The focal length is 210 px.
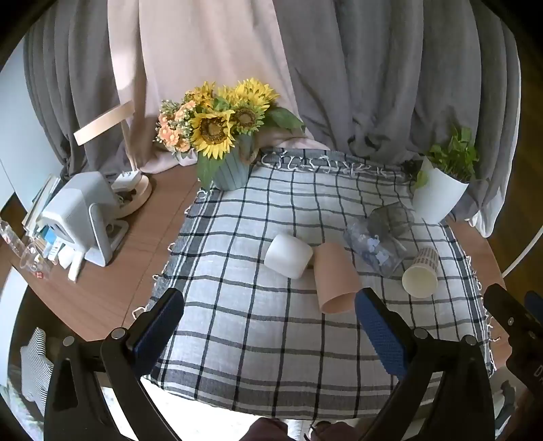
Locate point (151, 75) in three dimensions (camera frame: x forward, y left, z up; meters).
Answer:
(0.391, 0.327, 0.433)

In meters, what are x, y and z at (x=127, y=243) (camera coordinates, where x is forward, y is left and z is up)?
(0.423, 0.345, -0.032)

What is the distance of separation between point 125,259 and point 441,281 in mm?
697

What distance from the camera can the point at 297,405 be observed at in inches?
8.38

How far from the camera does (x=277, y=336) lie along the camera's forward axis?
0.948 feet

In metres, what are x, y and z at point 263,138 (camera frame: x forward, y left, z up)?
(0.551, 0.014, 0.259)

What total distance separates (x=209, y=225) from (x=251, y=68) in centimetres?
39.6

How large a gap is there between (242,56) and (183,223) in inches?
17.25

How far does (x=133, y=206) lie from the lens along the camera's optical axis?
0.485m

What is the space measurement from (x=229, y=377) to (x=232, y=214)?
13.22 inches

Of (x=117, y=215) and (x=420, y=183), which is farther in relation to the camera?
(x=117, y=215)

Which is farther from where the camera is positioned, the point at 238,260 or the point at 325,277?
the point at 238,260

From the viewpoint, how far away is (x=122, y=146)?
60.7 centimetres

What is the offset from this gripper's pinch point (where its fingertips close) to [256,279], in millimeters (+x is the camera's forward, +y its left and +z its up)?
(226, 22, -51)

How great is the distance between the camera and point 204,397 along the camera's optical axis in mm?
220

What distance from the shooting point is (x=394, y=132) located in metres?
0.418

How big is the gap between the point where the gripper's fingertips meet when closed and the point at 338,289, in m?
0.173

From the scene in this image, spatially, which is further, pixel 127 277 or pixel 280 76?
pixel 280 76

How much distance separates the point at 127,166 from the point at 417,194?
92.2 cm

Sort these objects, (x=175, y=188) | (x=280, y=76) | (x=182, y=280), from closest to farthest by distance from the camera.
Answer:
(x=182, y=280), (x=280, y=76), (x=175, y=188)

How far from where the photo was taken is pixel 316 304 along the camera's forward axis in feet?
1.053

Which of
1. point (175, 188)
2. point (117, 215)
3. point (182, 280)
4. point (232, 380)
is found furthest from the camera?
point (175, 188)

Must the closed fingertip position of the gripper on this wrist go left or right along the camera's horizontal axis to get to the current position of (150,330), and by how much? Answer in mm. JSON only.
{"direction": "left", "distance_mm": 49}

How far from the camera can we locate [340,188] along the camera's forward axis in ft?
1.699

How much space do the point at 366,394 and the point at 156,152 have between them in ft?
2.841

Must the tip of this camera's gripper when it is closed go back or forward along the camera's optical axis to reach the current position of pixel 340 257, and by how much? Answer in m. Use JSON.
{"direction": "forward", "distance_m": 0.183}

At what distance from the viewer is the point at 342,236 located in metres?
0.415
